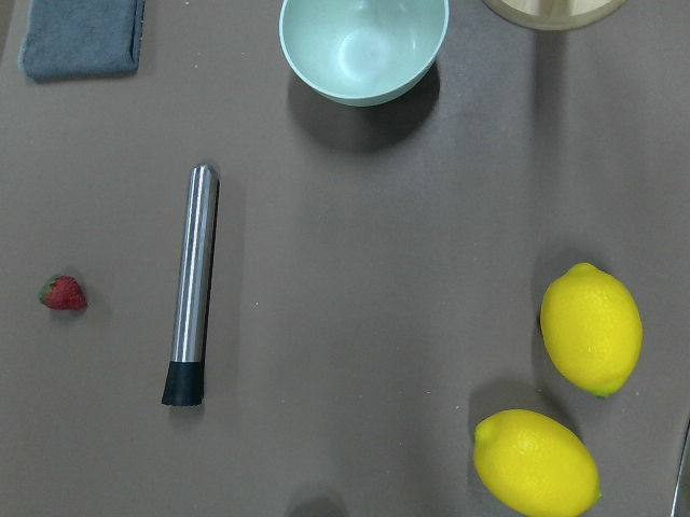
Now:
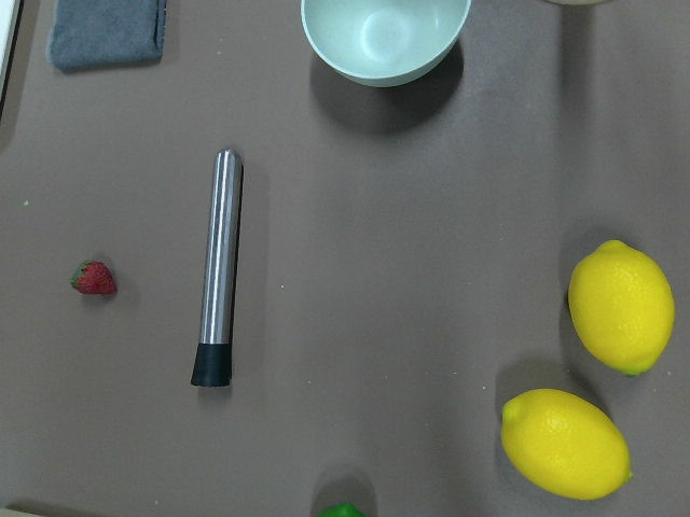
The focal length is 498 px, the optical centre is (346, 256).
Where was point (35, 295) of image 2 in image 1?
[1, 310]
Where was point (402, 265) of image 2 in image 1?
[378, 284]
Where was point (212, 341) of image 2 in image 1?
[185, 360]
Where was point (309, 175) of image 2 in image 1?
[286, 191]
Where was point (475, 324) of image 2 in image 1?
[450, 344]
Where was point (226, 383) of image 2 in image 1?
[199, 402]
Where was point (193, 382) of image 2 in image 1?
[164, 402]
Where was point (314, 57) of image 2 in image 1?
[292, 75]
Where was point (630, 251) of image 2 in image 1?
[600, 274]
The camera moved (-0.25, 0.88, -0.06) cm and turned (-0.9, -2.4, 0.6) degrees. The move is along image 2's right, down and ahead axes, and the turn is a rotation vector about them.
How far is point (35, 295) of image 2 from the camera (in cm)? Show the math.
Match in image 1: (1, 310)
Lens distortion: small
Corrected for the turn = (1, 310) rotated by (0.9, 2.4, -0.6) degrees = (32, 304)
Shift in y = 304 - 295 = 9 px, too small to triangulate
Estimated depth ~ 48.5 cm
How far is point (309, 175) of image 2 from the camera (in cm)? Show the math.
Match in image 1: (286, 191)
Lens distortion: small
Corrected for the turn = (286, 191) rotated by (0.9, 2.4, -0.6) degrees = (306, 184)
Shift in y = 184 - 175 = 9 px, too small to triangulate
Estimated depth ~ 44.2 cm
